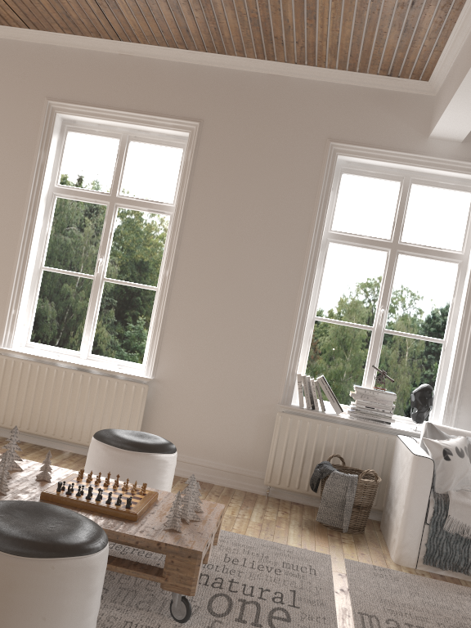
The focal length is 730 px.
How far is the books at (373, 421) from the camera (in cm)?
519.0
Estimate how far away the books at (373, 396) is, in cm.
519.6
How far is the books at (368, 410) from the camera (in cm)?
521.4
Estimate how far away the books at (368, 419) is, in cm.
518.9
